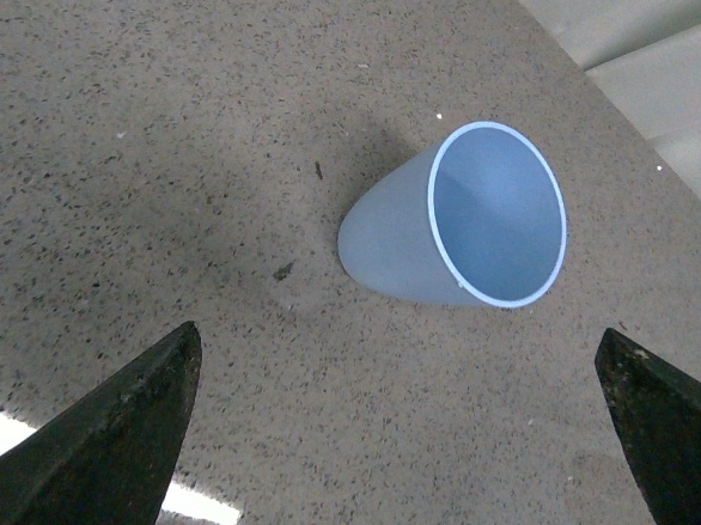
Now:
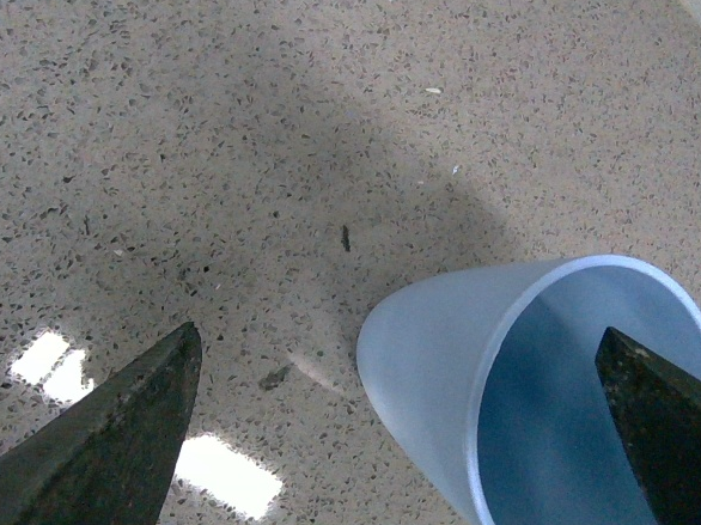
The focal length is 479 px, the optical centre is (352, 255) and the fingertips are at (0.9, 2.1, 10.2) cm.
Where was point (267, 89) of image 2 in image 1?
[250, 67]
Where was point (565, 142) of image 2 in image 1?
[457, 100]
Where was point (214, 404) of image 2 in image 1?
[244, 292]
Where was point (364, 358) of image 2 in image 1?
[344, 252]
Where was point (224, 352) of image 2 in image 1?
[246, 254]
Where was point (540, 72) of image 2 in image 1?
[433, 51]
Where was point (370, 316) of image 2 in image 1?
[343, 224]
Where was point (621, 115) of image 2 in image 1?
[492, 79]
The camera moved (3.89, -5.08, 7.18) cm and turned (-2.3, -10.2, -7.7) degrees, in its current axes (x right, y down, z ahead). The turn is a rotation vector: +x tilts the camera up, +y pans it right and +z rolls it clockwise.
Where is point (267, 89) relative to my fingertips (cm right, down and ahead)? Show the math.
Same point in image 1: (250, 67)
Lens distortion: small
Without the rotation = (250, 67) rotated by (2.3, 10.2, 7.7) degrees = (363, 42)
Disparity in x = 363 − 267 = 96 px
Pixels from centre = 363 − 352 = 11 px
Depth = (focal length × move right − pixels from centre × move ahead) ÷ disparity = (479 × 3.89 − 11 × 7.18) ÷ 96 = (1863.31 − 78.98) ÷ 96 = 1784.33 ÷ 96 = 18.6 cm
Right of the camera = (x − centre x) × depth ÷ focal length = (267 − 352) × 18.6 ÷ 479 = -3.3 cm
Down from the camera = (y − centre y) × depth ÷ focal length = (89 − 255) × 18.6 ÷ 479 = -6.4 cm
Offset = (right, down, depth) − fingertips = (-3.3, -6.4, 18.6) − (0.9, 2.1, 10.2) = (-4.2, -8.5, 8.4) cm
Would closing now pinch that exact spot? no
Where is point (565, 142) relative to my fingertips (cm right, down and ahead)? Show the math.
Same point in image 1: (457, 100)
Lens distortion: small
Without the rotation = (457, 100) rotated by (2.3, 10.2, 7.7) degrees = (576, 91)
Disparity in y = 91 − 142 = -51 px
Pixels from centre = 91 − 255 = -164 px
Depth = (focal length × move down − pixels from centre × move ahead) ÷ disparity = (479 × (-5.08) − (-164) × 7.18) ÷ (-51) = (-2433.32 − (-1177.52)) ÷ (-51) = -1255.8 ÷ (-51) = 24.6 cm
Right of the camera = (x − centre x) × depth ÷ focal length = (565 − 352) × 24.6 ÷ 479 = 10.9 cm
Down from the camera = (y − centre y) × depth ÷ focal length = (142 − 255) × 24.6 ÷ 479 = -5.8 cm
Offset = (right, down, depth) − fingertips = (10.9, -5.8, 24.6) − (0.9, 2.1, 10.2) = (10.0, -7.9, 14.4) cm
Would closing now pinch that exact spot? no
